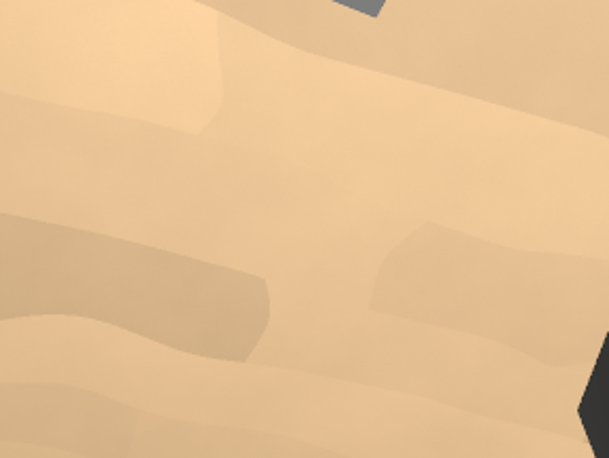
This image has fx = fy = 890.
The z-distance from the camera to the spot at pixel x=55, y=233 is three hundred nineteen millimetres.
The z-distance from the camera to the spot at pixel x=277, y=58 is two hundred eighty millimetres.
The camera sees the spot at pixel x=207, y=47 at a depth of two hundred seventy-six millimetres.
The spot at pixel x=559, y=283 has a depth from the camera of three hundred forty-eight millimetres.
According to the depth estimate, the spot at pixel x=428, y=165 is three hundred ten millimetres from the camera.
